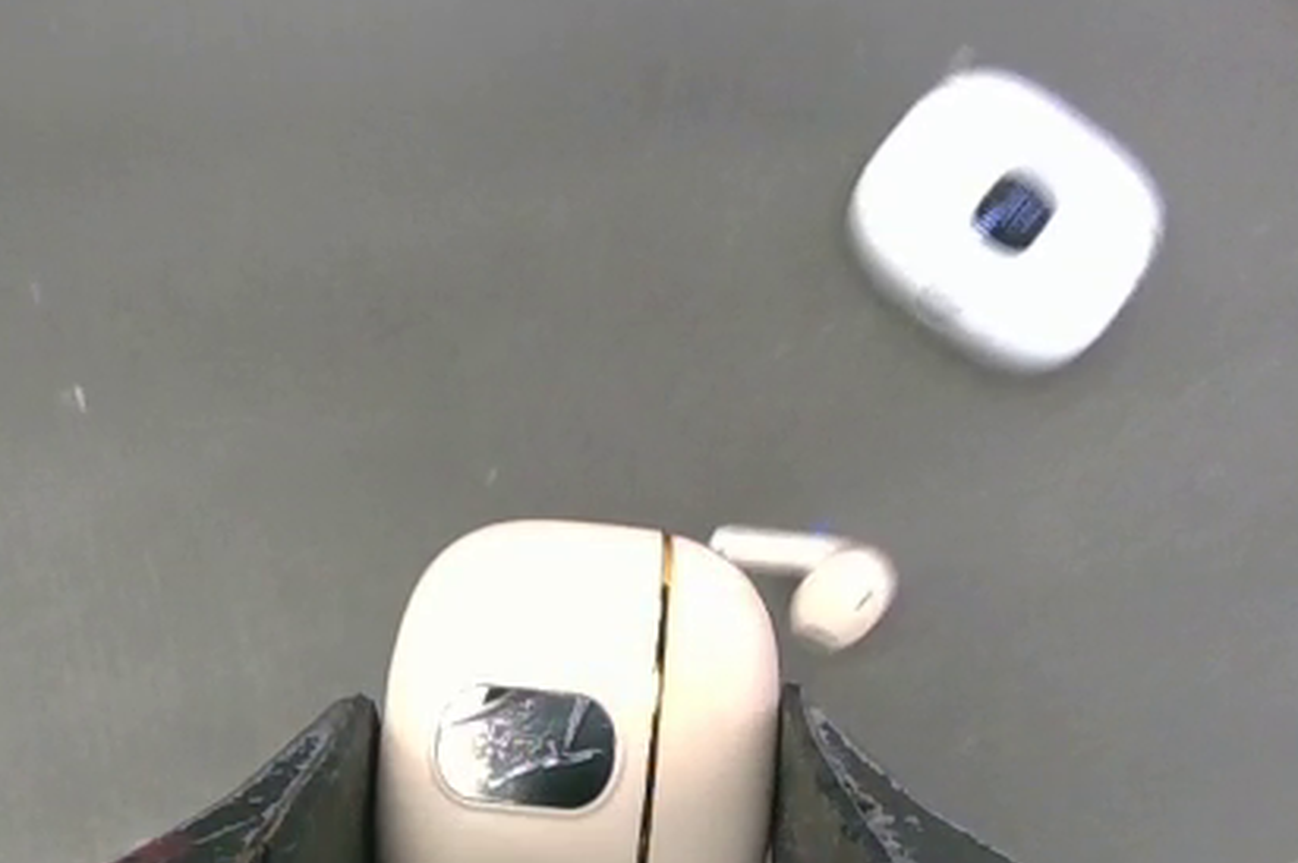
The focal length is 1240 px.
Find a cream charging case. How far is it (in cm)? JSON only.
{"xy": [574, 763], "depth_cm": 12.9}
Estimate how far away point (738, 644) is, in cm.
13.5
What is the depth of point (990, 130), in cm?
22.2
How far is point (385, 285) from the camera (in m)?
0.223
